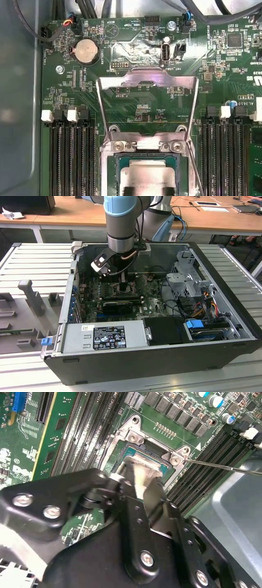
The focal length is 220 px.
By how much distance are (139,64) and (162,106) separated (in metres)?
0.04

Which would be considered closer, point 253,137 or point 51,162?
point 253,137

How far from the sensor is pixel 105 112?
177mm

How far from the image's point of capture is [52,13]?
0.21 metres

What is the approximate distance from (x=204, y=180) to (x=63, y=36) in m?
0.17

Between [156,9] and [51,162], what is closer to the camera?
[51,162]

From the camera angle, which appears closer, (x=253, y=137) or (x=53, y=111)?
(x=253, y=137)

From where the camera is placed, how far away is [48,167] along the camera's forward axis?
17.6 cm

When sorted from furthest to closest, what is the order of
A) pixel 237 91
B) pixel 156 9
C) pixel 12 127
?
pixel 156 9
pixel 237 91
pixel 12 127

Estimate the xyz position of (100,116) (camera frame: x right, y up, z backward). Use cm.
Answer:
(-2.5, -1.5, -17.8)

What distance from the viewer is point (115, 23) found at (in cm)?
18.8

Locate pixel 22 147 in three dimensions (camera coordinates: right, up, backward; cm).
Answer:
(-8.2, -3.7, -16.1)

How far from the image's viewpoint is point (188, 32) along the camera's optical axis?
7.13 inches

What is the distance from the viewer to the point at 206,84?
0.573 ft

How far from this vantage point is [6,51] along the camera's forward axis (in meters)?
0.15

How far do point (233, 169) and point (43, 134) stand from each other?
6.17 inches

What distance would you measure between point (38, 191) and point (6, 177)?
43 millimetres

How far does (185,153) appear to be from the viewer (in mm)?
167

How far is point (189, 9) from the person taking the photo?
155mm

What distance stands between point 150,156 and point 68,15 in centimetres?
15.2

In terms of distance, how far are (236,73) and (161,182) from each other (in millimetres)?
106

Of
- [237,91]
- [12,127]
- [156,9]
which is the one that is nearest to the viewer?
[12,127]

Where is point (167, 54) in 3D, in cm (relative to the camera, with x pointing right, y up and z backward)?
(2.9, 3.4, -17.0)
